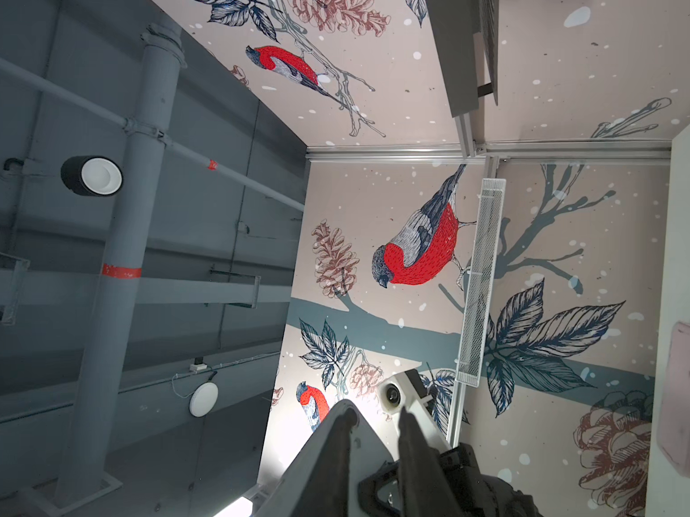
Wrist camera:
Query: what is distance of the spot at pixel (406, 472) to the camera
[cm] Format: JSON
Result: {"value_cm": 6.6}
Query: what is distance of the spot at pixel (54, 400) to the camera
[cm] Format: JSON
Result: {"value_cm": 186.7}
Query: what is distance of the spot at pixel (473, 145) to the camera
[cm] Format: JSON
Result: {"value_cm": 72.4}
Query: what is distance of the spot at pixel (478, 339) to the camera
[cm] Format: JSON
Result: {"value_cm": 70.2}
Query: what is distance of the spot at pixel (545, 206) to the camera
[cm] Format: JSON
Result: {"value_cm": 71.2}
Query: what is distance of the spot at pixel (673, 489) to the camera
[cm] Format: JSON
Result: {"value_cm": 44.5}
